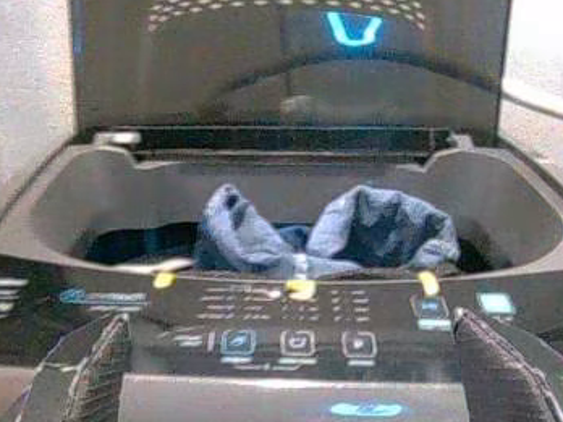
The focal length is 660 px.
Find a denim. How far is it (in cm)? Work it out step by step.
Location: (372, 228)
Opposite edges: (200, 230), (455, 233)
Apparent size = sqrt((455 - 200)^2 + (233 - 230)^2) = 255 px
Real size ≈ 24.2 cm
Distance from the camera = focal length * real size / apparent size = 660 * 24.2 / 255 = 62.6 cm
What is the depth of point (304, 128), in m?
0.676
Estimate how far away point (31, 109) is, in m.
0.854
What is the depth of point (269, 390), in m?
0.327
